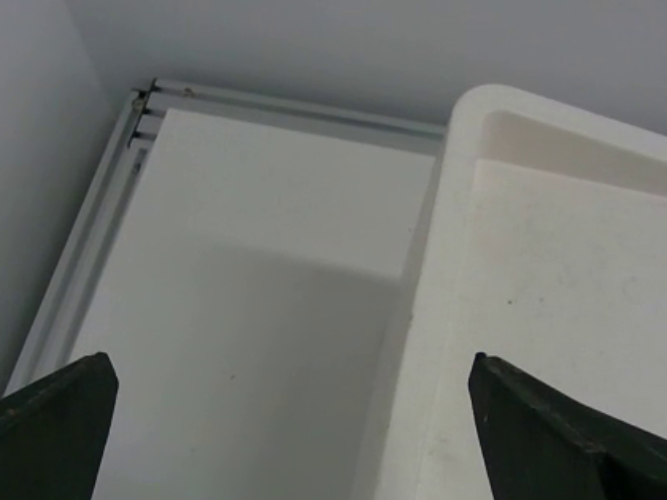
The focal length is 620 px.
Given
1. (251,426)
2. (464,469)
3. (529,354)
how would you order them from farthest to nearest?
(251,426) → (529,354) → (464,469)

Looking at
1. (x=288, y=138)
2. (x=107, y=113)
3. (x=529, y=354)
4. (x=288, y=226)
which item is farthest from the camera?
(x=107, y=113)

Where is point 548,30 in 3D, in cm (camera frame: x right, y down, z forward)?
(17.6, -17.9, 52.6)

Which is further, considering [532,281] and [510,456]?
[532,281]

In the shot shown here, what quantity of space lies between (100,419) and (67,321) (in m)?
0.43

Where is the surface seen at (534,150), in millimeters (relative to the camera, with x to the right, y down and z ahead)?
(93, -46, 293)

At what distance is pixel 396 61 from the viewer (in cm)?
58.8

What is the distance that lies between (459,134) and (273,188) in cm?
32.6

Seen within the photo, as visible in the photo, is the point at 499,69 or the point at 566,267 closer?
the point at 566,267

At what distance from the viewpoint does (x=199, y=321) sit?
20.41 inches

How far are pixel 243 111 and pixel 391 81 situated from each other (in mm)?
147

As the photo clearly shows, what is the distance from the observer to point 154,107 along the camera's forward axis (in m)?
0.64

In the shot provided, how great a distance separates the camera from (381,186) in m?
0.58

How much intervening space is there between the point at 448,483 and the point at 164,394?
1.022 feet

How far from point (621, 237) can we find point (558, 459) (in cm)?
21.9

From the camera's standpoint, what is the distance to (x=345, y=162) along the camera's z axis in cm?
59.1

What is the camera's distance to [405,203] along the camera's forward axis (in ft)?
1.88

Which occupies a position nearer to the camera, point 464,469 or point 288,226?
point 464,469

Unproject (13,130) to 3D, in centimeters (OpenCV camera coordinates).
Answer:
(-28.9, -10.7, 55.9)

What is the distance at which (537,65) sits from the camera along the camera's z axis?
1.837ft

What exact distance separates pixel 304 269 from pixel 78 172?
30.7 cm

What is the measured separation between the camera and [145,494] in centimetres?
45.5

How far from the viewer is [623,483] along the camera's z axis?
0.248ft
